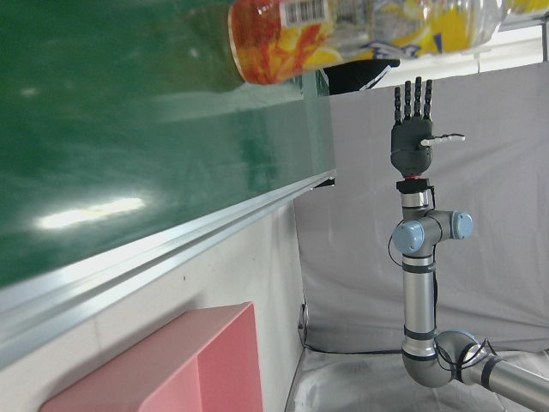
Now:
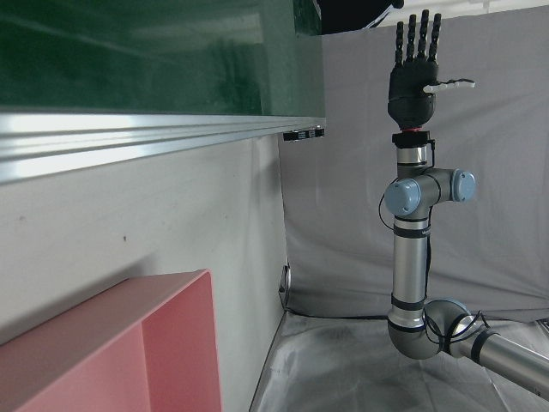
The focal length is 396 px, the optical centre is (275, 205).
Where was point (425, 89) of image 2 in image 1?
[423, 143]
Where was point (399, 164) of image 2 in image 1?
[403, 207]
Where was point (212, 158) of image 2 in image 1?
hidden
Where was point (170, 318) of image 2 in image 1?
[220, 344]
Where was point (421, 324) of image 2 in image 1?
[433, 352]
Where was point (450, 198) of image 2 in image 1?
[451, 237]
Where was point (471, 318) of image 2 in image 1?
[479, 346]
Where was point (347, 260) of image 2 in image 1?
[361, 297]
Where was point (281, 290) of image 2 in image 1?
[300, 327]
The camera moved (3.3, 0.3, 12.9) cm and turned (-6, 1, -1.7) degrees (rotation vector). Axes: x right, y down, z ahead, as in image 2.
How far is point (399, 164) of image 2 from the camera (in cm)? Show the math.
Same point in image 1: (403, 207)
Lens distortion: small
With the camera's turn undone = (403, 207) rotated by (6, -1, 1.7) degrees = (396, 169)
Parallax in y = 169 - 164 = 5 px, too small to triangulate
Estimated depth: about 101.6 cm
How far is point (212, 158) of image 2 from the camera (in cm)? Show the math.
Same point in image 1: hidden, so can't triangulate
Estimated depth: about 78.6 cm
